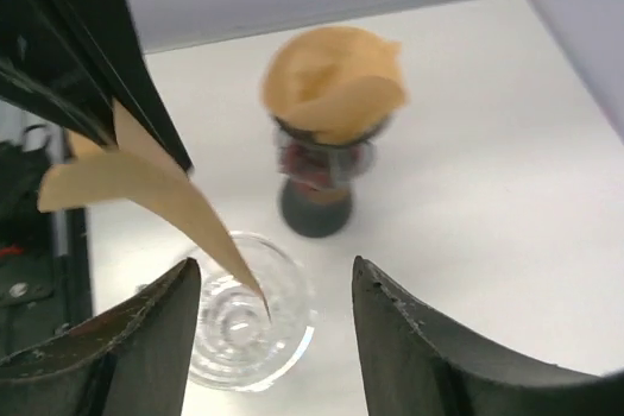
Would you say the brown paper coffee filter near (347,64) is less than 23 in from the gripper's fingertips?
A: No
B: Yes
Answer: B
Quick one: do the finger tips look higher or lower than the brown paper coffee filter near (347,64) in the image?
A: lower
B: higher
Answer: A
